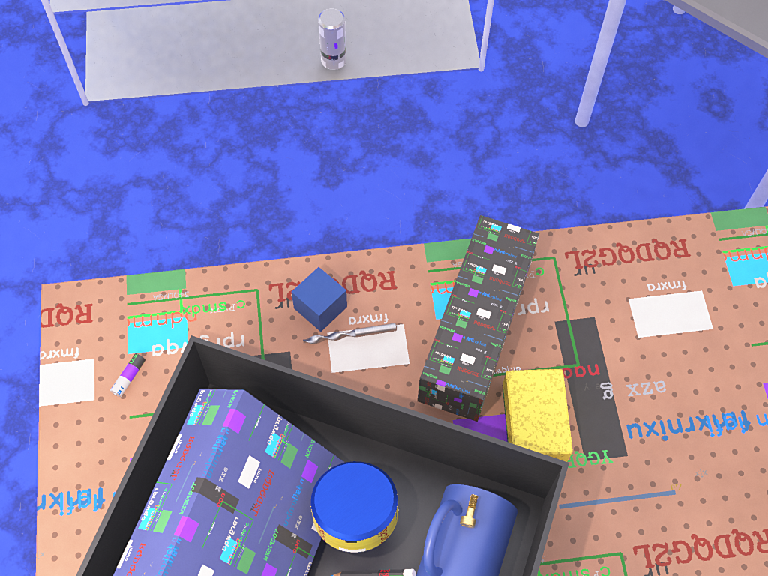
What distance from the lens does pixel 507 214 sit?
2.065 meters

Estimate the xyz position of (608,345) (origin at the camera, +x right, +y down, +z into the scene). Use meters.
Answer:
(0.257, 0.066, 1.215)

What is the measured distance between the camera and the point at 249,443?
1.005 m

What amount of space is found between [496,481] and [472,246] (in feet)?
0.857

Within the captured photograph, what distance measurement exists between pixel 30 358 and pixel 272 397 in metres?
0.927

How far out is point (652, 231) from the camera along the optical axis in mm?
1283

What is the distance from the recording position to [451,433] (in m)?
1.055

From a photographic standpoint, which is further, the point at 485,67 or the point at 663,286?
the point at 485,67

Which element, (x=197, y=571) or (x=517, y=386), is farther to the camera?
(x=517, y=386)

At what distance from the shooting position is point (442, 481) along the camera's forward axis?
3.735 feet

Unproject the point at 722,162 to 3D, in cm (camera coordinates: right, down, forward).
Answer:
(67.9, -25.2, 212.4)

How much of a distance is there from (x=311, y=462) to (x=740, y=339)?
0.521m

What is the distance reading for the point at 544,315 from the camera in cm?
123.1

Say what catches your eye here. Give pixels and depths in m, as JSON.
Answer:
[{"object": "mug", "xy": [465, 543], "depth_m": 1.032}, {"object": "can", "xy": [355, 506], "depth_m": 1.024}]

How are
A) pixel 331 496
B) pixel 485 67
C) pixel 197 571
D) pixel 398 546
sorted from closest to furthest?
pixel 197 571
pixel 331 496
pixel 398 546
pixel 485 67

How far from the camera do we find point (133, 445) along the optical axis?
1.156m

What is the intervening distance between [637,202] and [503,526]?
3.834 ft

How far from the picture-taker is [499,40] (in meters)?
2.259
